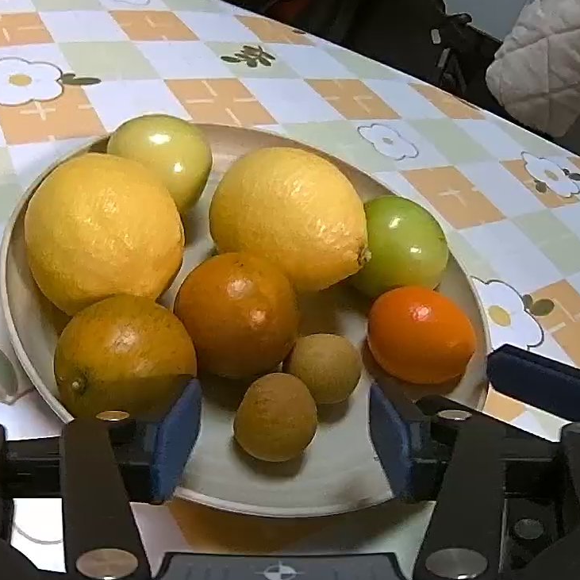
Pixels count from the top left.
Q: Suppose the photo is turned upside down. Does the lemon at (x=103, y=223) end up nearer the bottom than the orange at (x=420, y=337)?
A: yes
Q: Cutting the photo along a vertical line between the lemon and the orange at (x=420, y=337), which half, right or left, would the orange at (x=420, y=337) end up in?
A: right
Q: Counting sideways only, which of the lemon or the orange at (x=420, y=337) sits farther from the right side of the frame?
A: the lemon
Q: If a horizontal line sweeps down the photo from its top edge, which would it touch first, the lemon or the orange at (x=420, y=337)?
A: the lemon
